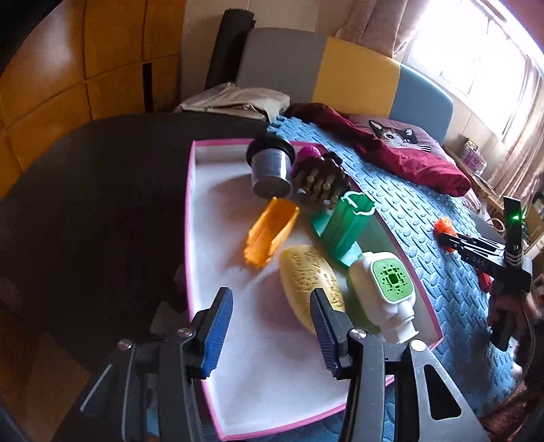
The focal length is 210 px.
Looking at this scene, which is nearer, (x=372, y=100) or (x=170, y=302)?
(x=170, y=302)

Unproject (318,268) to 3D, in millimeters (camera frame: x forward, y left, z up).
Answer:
(152, -36, -23)

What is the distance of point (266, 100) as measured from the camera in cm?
55.6

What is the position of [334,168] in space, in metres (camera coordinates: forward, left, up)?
(0.193, -0.064, 0.069)

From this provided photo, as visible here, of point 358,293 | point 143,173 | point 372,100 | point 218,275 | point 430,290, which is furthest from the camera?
point 372,100

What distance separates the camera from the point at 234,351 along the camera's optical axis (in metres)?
0.129

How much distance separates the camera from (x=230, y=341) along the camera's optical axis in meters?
0.134

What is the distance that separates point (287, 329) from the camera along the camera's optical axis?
0.146 m

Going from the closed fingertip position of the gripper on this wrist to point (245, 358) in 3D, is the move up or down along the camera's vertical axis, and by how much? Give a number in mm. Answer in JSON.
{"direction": "down", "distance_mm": 50}

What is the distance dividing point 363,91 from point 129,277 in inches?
42.33

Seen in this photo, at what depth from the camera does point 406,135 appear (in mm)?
651

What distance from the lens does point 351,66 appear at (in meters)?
0.663

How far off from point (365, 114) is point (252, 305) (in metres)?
1.002

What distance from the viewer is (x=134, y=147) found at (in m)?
0.317

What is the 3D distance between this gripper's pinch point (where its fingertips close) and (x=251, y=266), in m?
0.048

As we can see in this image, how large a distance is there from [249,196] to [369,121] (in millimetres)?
800

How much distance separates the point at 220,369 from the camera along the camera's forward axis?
11.9 centimetres

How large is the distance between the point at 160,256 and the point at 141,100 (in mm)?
1120

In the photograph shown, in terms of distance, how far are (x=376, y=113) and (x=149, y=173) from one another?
0.992 meters

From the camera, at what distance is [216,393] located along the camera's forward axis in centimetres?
10.8

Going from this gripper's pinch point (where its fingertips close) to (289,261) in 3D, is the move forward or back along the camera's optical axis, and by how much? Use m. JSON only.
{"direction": "forward", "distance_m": 0.025}

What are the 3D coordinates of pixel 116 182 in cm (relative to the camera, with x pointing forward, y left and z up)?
(24.8, 23.4, 8.5)

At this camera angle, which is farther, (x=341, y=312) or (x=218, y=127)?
(x=218, y=127)

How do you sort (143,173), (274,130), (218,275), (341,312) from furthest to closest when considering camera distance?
1. (274,130)
2. (143,173)
3. (218,275)
4. (341,312)

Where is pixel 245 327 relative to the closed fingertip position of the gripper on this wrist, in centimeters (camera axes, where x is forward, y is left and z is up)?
(1.1, 1.8, -3.1)

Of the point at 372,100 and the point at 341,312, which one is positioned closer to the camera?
the point at 341,312

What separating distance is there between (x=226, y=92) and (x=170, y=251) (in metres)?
0.737
